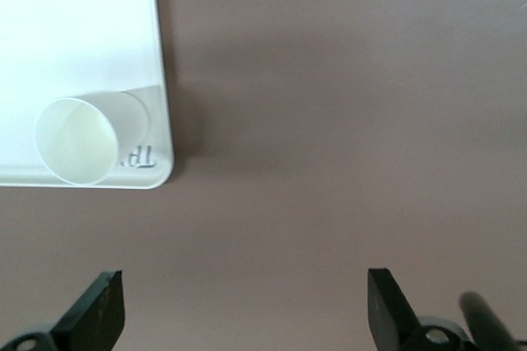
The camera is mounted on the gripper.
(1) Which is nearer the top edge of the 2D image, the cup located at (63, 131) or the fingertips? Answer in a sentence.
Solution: The cup located at (63, 131) is closer to the top edge than the fingertips.
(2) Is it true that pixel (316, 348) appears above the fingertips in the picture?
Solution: No.
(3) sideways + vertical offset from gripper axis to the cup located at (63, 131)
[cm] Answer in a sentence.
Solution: In the tool frame, pointing the fingers straight at the cup located at (63, 131) calls for a shift of 17.6 cm left and 3.0 cm up.
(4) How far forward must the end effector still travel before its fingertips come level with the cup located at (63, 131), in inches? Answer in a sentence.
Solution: Along where the gripper points, the separation between its tips and the cup located at (63, 131) is 8.5 in.
